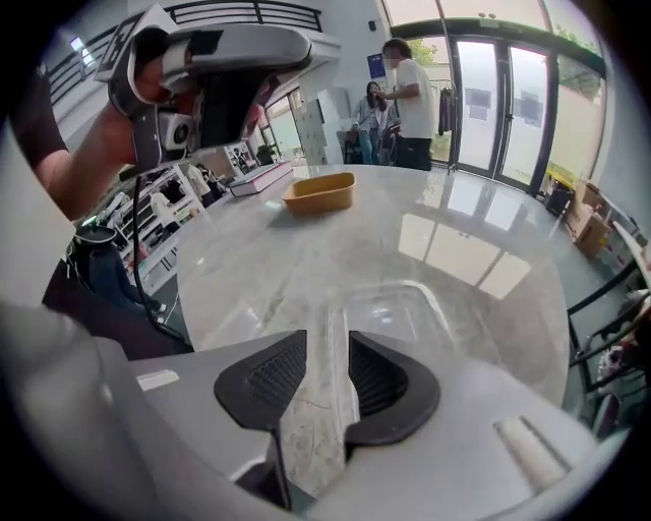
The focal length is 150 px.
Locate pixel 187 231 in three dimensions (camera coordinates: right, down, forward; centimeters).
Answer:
(-56.8, -10.3, 49.1)

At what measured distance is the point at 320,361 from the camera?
0.437 feet

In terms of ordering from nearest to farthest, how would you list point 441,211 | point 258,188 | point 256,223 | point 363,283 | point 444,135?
point 363,283 < point 441,211 < point 256,223 < point 258,188 < point 444,135

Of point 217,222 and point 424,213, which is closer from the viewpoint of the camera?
point 424,213

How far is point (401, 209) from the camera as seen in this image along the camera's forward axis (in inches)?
10.88

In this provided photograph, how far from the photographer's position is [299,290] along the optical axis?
0.197m

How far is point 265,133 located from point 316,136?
10.670ft

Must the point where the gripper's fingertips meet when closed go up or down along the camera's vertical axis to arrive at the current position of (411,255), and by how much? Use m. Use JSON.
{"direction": "up", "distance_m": 0.054}

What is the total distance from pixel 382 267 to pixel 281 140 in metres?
6.123

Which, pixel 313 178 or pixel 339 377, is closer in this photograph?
pixel 339 377

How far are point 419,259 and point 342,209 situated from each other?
18.7 cm

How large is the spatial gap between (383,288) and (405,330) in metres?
0.053

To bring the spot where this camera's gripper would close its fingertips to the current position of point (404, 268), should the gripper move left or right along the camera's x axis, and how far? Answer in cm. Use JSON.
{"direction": "right", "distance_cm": 10.5}

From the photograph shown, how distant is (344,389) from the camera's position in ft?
0.370

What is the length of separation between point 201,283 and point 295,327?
22.8 cm

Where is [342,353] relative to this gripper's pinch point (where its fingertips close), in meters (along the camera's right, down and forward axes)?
(0.021, 0.041, 0.029)

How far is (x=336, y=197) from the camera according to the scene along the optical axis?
0.291 meters

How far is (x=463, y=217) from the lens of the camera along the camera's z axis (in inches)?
8.95

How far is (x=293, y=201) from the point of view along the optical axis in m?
0.301

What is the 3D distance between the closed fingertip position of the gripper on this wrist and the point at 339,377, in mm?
62

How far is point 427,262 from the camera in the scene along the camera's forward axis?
184 mm

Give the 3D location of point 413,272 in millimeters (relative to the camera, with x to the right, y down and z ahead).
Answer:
(107, 19, 178)

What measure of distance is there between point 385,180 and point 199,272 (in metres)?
0.510

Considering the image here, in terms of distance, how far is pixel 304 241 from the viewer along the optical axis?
26.5 centimetres

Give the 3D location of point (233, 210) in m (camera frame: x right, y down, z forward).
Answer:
(-0.335, -0.166, 0.484)

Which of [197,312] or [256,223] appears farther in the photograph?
[256,223]

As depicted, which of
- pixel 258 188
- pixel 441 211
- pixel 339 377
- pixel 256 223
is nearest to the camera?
pixel 339 377
